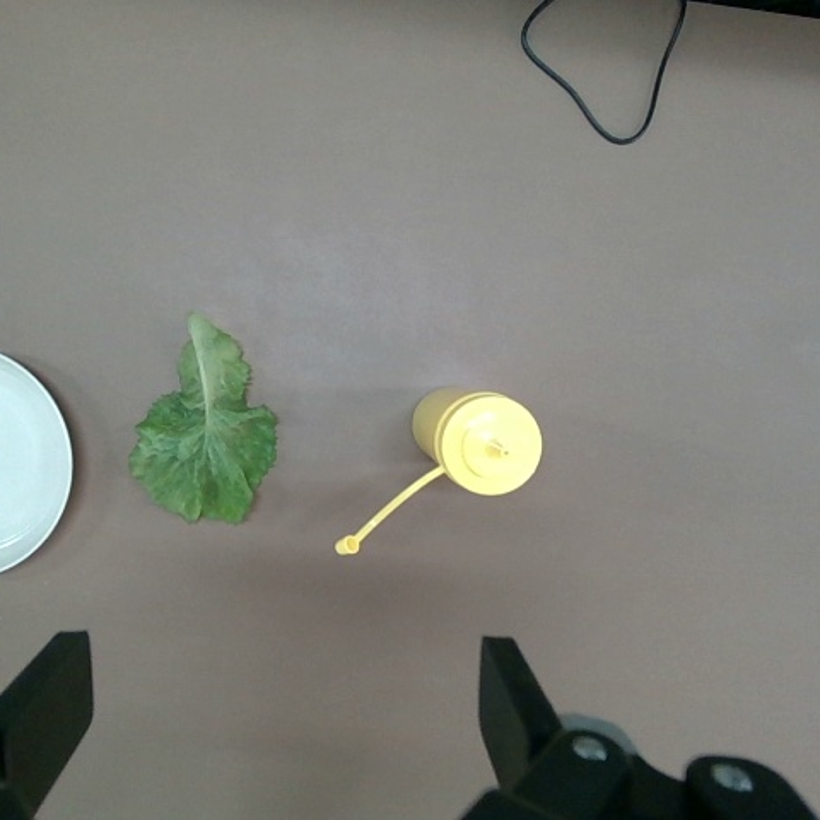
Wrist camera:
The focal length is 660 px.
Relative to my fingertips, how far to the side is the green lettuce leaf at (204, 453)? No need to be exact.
9 centimetres to the left
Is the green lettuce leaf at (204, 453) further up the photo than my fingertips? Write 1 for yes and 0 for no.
1
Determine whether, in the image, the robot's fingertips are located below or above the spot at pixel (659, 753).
above
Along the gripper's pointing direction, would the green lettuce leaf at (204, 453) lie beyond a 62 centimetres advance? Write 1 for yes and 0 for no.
0
